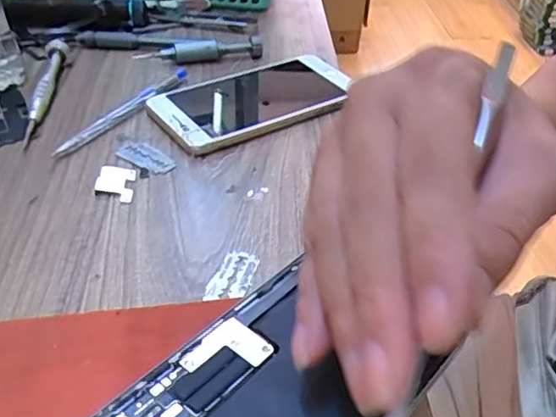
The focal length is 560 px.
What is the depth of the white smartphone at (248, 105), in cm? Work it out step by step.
Edges: (163, 130), (348, 76)
Real span parallel to the image plane ≈ 14.7 cm
Apparent span = √((348 − 163)² + (130 − 76)²) = 193 px
Depth = focal length × real span ÷ apparent span = 560 × 14.7 ÷ 193 = 42.7 cm
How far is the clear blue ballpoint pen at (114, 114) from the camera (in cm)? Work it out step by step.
Edges: (53, 156), (186, 71)
Real span parallel to the image plane ≈ 11.5 cm
Apparent span = √((186 − 53)² + (156 − 71)²) = 158 px
Depth = focal length × real span ÷ apparent span = 560 × 11.5 ÷ 158 = 40.8 cm
